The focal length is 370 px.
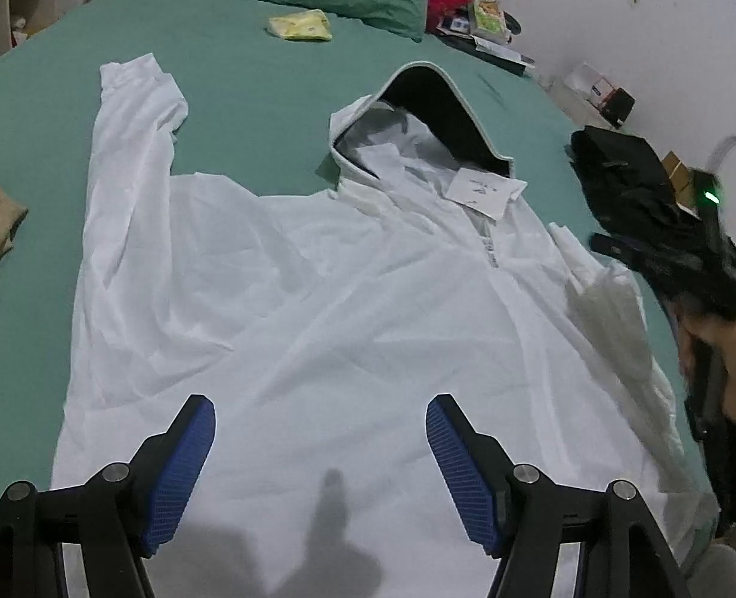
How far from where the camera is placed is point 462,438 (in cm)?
9.0

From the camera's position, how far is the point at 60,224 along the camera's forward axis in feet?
0.645

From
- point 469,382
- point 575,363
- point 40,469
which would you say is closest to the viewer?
point 40,469

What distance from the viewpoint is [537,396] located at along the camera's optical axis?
247 millimetres

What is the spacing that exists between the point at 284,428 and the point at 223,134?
282 mm

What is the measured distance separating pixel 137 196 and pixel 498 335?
10.79 inches

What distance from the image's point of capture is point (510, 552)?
0.174 ft

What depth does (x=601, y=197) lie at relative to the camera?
1.773 feet

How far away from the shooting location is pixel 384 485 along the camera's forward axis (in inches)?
7.04

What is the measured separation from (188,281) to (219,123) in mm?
216

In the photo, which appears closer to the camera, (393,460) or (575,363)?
(393,460)

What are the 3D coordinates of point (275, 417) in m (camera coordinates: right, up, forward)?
(-0.046, -0.061, 0.177)

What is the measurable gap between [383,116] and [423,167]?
6.5 centimetres

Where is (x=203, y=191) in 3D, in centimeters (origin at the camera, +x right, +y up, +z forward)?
(-11.0, 7.4, 22.4)

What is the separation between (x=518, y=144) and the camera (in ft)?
1.868

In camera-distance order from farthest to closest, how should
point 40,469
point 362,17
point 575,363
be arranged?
point 362,17
point 575,363
point 40,469

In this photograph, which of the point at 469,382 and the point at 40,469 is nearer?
the point at 40,469

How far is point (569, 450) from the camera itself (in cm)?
23.2

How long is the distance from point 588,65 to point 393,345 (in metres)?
2.449

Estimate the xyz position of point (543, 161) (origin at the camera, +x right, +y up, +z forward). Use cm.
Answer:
(31.8, 24.1, 57.1)

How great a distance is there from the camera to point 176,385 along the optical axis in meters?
0.166

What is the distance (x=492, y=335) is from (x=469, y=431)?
18.0 cm

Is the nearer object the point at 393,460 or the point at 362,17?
the point at 393,460
